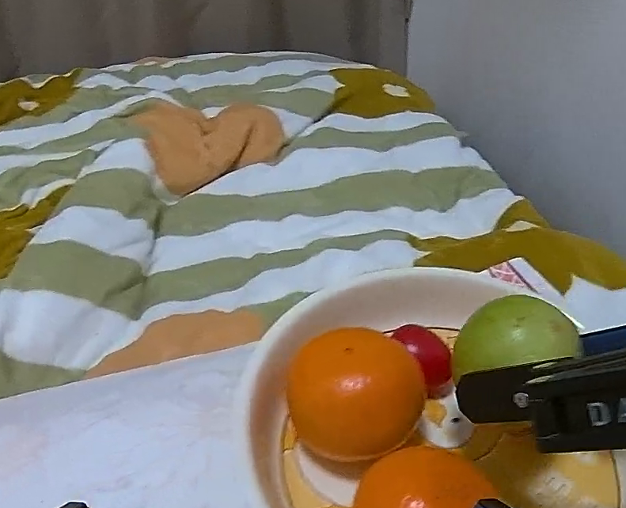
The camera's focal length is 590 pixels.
Comparing pixel (483, 149) and pixel (255, 488), the more distant object is pixel (483, 149).
From the viewpoint of this photo, pixel (92, 186) is 0.678 m away.
Measured from the camera, pixel (148, 252) is 0.662 m away.
From the lens, pixel (485, 330) is about 0.213 m away.
From pixel (483, 149) to pixel (148, 252) it is 0.725 m.
Comparing pixel (533, 284) with pixel (430, 86), the nearer to the camera is pixel (533, 284).
The distance separating pixel (485, 330) and pixel (255, 488) is roughly 0.103 m.
